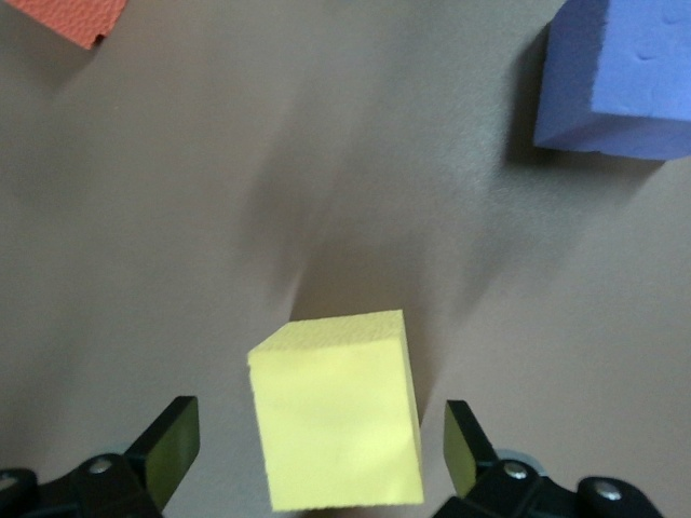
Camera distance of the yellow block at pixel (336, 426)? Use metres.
0.159 metres
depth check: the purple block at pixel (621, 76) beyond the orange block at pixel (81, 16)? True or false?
false
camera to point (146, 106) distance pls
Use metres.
0.220 metres
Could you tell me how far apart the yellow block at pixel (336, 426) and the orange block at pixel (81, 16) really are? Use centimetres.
22.5 centimetres
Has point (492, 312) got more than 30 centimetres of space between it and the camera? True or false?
false
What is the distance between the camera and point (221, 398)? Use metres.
0.228 metres
